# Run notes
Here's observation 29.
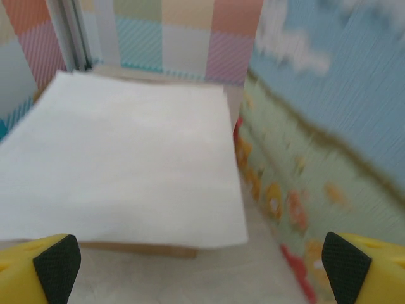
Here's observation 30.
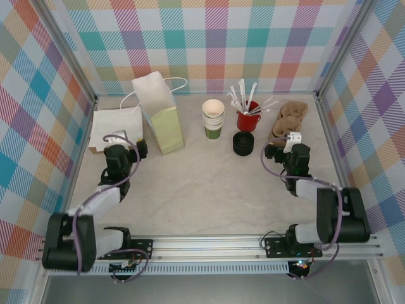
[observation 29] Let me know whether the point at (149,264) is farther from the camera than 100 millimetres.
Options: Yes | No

Yes

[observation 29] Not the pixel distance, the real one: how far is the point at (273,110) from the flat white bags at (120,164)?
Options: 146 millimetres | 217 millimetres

146 millimetres

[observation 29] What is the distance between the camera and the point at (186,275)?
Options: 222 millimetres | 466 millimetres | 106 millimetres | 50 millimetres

222 millimetres

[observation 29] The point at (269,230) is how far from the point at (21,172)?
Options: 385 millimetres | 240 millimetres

240 millimetres

